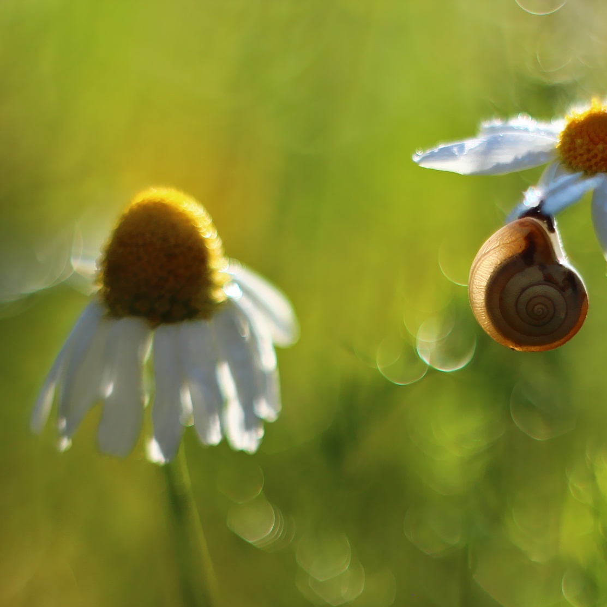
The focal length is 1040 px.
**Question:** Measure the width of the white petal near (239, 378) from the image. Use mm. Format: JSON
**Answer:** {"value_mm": 4}

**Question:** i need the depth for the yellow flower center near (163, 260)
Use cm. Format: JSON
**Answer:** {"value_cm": 8.5}

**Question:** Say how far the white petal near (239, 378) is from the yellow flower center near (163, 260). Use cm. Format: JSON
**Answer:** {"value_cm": 1.2}

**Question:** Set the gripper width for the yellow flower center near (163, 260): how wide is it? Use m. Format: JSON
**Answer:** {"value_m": 0.010}

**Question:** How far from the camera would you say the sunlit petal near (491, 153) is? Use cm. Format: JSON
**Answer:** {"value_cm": 7.6}

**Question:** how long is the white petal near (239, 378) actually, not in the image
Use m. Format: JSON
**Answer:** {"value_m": 0.012}

